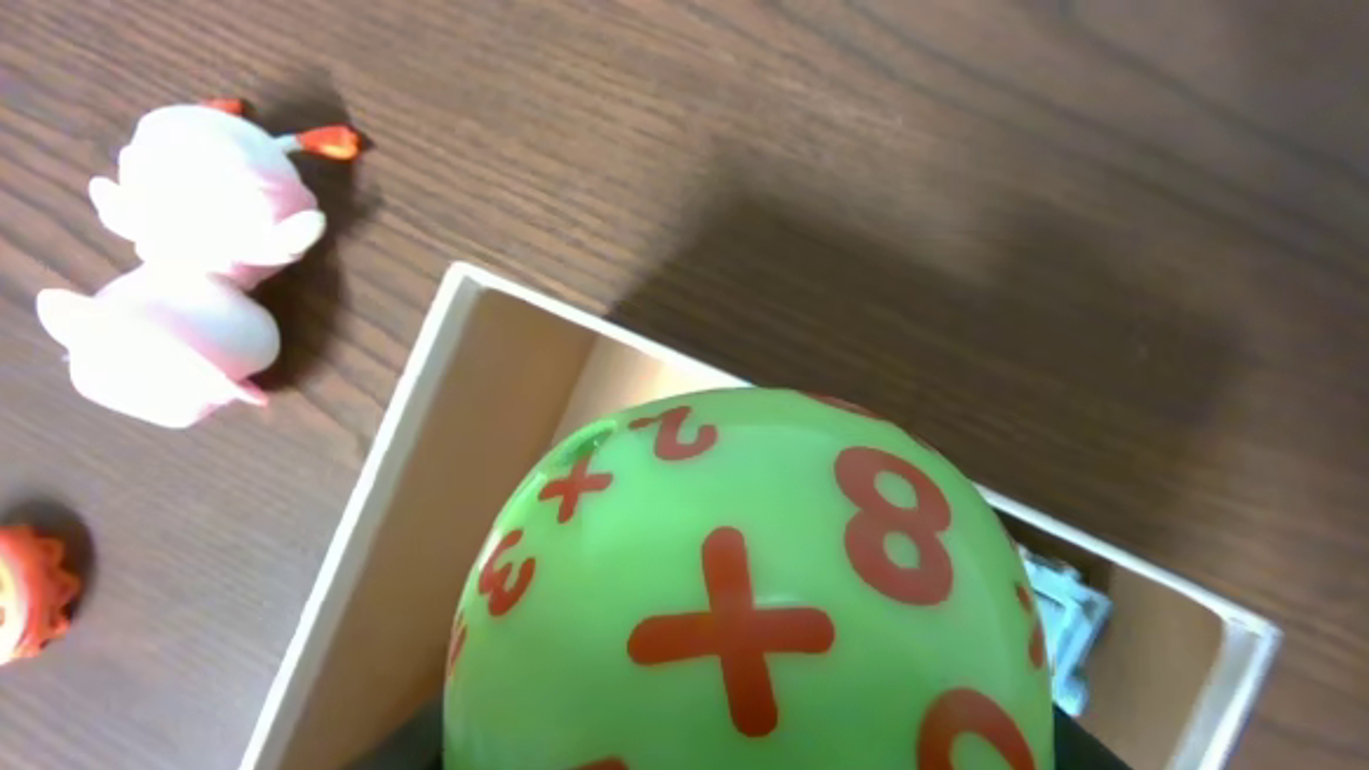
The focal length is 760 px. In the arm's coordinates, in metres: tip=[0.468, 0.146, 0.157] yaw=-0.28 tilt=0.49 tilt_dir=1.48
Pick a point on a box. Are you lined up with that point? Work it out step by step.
Box: at (1182, 656)
Going straight down, the gripper lands at: (742, 698)
Offset right in the image ~ 0.090 m
Offset up in the image ~ -0.015 m (measured parallel to the ground, though from here the point appears above the landing spot)
Image right, in the arm's axes = (cos(yaw), sin(yaw)) = (cos(-0.28), sin(-0.28)) = (0.961, -0.276)
Image up, in the arm's axes = (-sin(yaw), cos(yaw)) = (0.276, 0.961)
Move = offset right * image right + offset up * image up = 0.090 * (0.961, -0.276) + (-0.015) * (0.276, 0.961) = (0.082, -0.039) m
Target = tip + move = (0.468, 0.146) + (0.082, -0.039) = (0.550, 0.107) m
Length of the move = sqrt(0.082**2 + (-0.039)**2) = 0.091 m
Lined up (within 0.02 m)? 0.091 >= 0.02, so no
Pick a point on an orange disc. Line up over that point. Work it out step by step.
Orange disc: at (38, 585)
Going straight down, the gripper lands at: (742, 698)
Offset right in the image ~ -0.281 m
Offset up in the image ~ -0.019 m (measured parallel to the ground, though from here the point appears above the landing spot)
Image right, in the arm's axes = (cos(yaw), sin(yaw)) = (cos(-0.28), sin(-0.28)) = (0.961, -0.276)
Image up, in the arm's axes = (-sin(yaw), cos(yaw)) = (0.276, 0.961)
Move = offset right * image right + offset up * image up = -0.281 * (0.961, -0.276) + (-0.019) * (0.276, 0.961) = (-0.275, 0.059) m
Target = tip + move = (0.468, 0.146) + (-0.275, 0.059) = (0.193, 0.205) m
Length of the move = sqrt((-0.275)**2 + 0.059**2) = 0.281 m
Lined up to begin with (within 0.02 m)? 0.281 >= 0.02, so no
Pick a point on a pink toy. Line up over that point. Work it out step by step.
Pink toy: at (170, 336)
Going straight down, the gripper lands at: (742, 698)
Offset right in the image ~ -0.194 m
Offset up in the image ~ 0.066 m
Image right, in the arm's axes = (cos(yaw), sin(yaw)) = (cos(-0.28), sin(-0.28)) = (0.961, -0.276)
Image up, in the arm's axes = (-sin(yaw), cos(yaw)) = (0.276, 0.961)
Move = offset right * image right + offset up * image up = -0.194 * (0.961, -0.276) + 0.066 * (0.276, 0.961) = (-0.168, 0.117) m
Target = tip + move = (0.468, 0.146) + (-0.168, 0.117) = (0.300, 0.263) m
Length of the move = sqrt((-0.168)**2 + 0.117**2) = 0.205 m
Lined up to begin with (within 0.02 m)? 0.205 >= 0.02, so no
